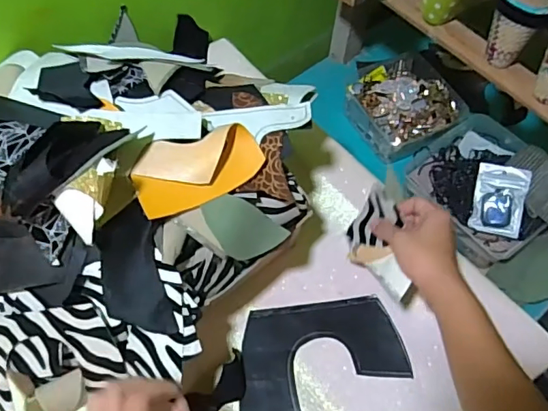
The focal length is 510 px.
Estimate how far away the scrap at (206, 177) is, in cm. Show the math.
Edges: (134, 189), (259, 145)
Actual span ≈ 11.9 cm
Apparent span = √((259 − 134)² + (189 − 145)²) = 133 px
Distance = focal length × actual span / apparent span = 510 × 11.9 / 133 = 45.6 cm
